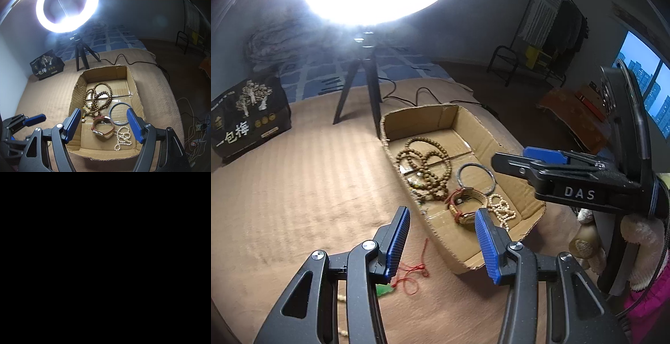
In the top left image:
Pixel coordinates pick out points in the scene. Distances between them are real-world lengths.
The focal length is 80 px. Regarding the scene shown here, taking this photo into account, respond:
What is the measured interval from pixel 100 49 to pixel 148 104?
47.0cm

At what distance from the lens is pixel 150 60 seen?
0.351 meters

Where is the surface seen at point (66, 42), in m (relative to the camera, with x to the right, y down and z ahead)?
(-0.512, -0.622, 0.902)

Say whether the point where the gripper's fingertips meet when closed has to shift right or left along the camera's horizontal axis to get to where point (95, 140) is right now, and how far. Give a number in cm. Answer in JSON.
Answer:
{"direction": "left", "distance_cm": 2.3}

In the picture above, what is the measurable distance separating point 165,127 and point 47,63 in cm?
61.9

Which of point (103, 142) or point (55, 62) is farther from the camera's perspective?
point (55, 62)

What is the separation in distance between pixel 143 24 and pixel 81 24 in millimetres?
1484

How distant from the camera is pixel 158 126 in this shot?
0.173 meters

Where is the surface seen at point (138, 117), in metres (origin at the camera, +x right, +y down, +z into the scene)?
(0.043, 0.037, 0.088)

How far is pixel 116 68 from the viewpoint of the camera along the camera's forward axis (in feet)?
0.878

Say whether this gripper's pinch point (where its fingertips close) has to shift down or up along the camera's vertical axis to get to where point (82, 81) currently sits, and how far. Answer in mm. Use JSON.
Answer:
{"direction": "up", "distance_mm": 58}

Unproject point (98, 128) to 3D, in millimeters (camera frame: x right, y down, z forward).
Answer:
(-14, 113, 205)

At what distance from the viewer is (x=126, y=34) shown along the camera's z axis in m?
0.685

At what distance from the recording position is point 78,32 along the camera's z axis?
0.242 meters

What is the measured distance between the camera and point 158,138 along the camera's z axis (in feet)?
0.188

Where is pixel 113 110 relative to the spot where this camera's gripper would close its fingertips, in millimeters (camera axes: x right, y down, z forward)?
(26, 31, 104)

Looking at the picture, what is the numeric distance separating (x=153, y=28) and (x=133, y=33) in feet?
1.445

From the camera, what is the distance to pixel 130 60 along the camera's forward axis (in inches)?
14.50

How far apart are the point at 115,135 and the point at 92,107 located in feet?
0.349

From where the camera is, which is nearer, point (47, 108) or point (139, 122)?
point (139, 122)

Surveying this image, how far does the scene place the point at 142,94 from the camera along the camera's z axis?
0.247 metres

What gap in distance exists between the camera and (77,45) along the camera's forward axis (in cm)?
27.1

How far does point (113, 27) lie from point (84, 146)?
4.336 feet

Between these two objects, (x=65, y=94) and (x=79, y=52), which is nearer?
(x=79, y=52)

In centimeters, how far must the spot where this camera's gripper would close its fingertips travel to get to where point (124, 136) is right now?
11.0

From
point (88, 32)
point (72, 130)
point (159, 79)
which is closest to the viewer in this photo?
point (72, 130)

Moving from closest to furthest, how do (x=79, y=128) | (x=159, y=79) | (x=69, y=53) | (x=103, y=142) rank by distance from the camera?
(x=103, y=142), (x=79, y=128), (x=159, y=79), (x=69, y=53)
